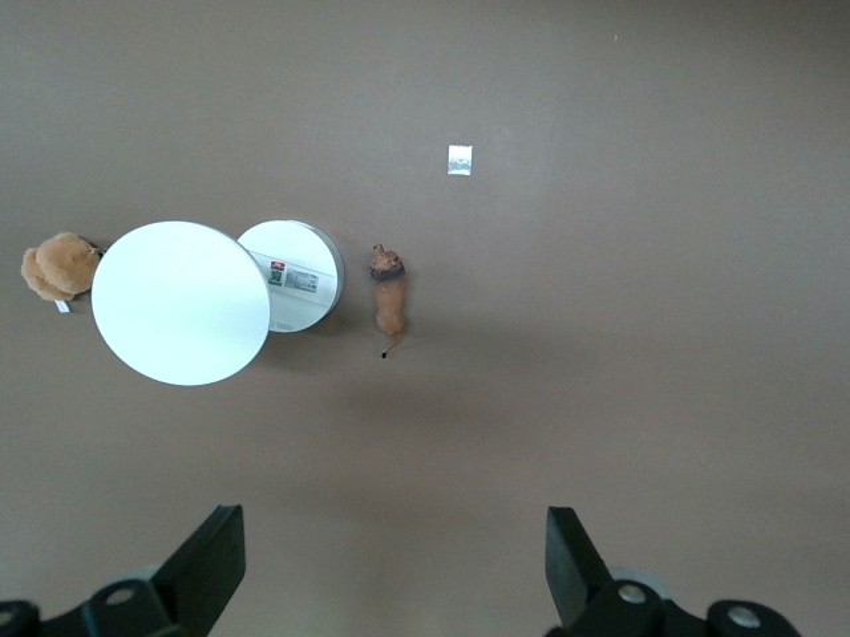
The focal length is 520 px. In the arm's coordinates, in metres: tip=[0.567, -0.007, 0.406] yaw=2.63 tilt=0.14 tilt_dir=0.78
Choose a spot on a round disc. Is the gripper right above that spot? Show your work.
Round disc: pixel (179, 303)
Spot straight below the gripper: (434, 298)
Error right in the image ≈ -0.169 m
Error up in the image ≈ 0.035 m
Image right, in the arm's axes = (cos(yaw), sin(yaw)) = (cos(2.63), sin(2.63)) = (-0.872, 0.490)
Image up, in the arm's axes = (-sin(yaw), cos(yaw)) = (-0.490, -0.872)
Move = error right × image right + error up × image up = -0.169 × (-0.872, 0.490) + 0.035 × (-0.490, -0.872) = (0.130, -0.113) m
Target = tip + move = (0.567, -0.007) + (0.130, -0.113) = (0.697, -0.120) m
Distance to move = √(0.130² + (-0.113)²) = 0.172 m
Lined up (within 0.02 m)? 0.172 ≥ 0.02, so no
